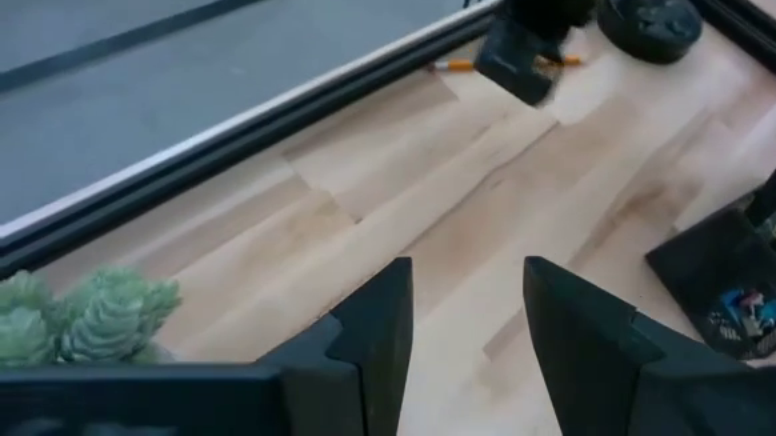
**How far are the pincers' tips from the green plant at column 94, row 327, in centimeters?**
~15.1 cm

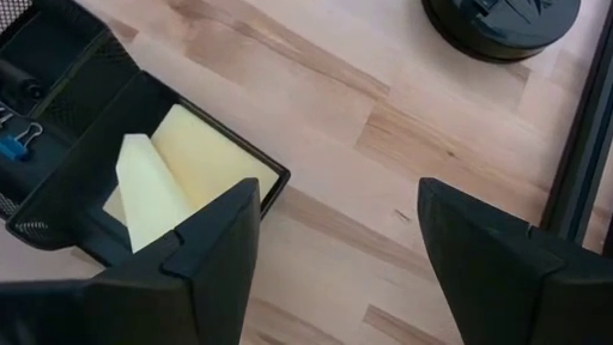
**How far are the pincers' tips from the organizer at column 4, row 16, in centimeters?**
~27.9 cm

